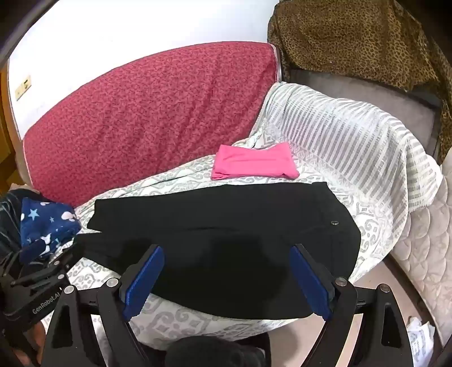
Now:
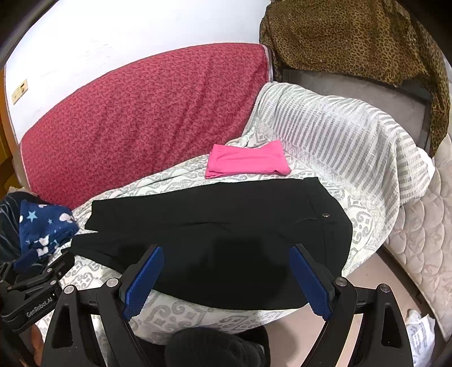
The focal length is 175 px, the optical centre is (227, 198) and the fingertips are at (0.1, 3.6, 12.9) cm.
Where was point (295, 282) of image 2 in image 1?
[295, 283]
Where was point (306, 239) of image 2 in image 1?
[313, 248]
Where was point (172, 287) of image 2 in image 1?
[174, 291]
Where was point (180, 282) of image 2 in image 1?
[180, 285]
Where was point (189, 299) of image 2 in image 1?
[193, 307]
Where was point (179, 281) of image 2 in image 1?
[178, 282]
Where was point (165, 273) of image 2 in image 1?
[166, 275]
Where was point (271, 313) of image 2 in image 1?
[275, 321]
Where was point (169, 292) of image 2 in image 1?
[173, 299]
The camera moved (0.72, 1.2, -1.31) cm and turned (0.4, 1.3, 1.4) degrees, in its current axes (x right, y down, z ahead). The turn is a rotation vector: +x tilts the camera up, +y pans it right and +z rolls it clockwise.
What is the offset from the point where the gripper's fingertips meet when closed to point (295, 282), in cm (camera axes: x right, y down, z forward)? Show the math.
Match in image 1: (295, 283)
Lens distortion: too large to triangulate
Depth by eye ~ 26.9 cm
Right of the camera ~ 12.0 cm
Down from the camera ~ 15.1 cm
From the fingertips = (right, down, depth) - fingertips = (12.0, 15.1, 26.9) - (0.1, 3.6, 12.9) = (11.9, 11.5, 14.0) cm
Would the fingertips close on that exact spot? no
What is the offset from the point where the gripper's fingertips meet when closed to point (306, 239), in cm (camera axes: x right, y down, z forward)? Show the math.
Match in image 1: (313, 248)
Lens distortion: too large to triangulate
Depth by eye ~ 32.8 cm
Right of the camera ~ 16.2 cm
Down from the camera ~ 8.4 cm
From the fingertips = (right, down, depth) - fingertips = (16.2, 8.4, 32.8) - (0.1, 3.6, 12.9) = (16.1, 4.8, 19.9) cm
Would the fingertips close on that exact spot? no
